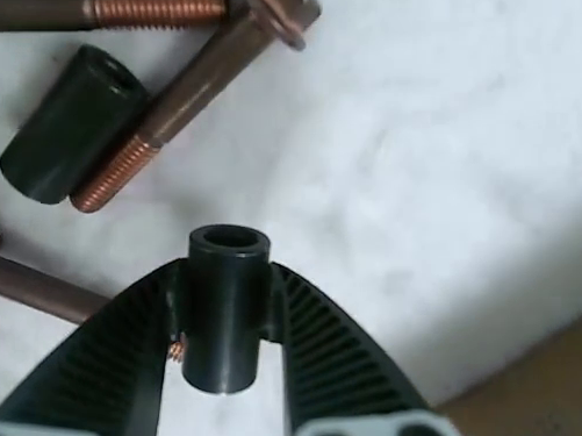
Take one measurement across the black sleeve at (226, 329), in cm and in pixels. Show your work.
Real size ≈ 4.0 cm
Edge pixels: (226, 224), (226, 393)
Size in pixels = 393 - 224 = 169 px
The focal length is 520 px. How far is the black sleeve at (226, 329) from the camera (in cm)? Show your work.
Depth = focal length · real size / size in pixels = 520 · 4.0 / 169 = 12.3 cm
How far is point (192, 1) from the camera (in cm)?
11.4
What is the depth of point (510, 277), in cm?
14.8
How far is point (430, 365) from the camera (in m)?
0.16
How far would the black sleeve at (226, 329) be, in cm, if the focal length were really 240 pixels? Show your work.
Depth = focal length · real size / size in pixels = 240 · 4.0 / 169 = 5.7 cm
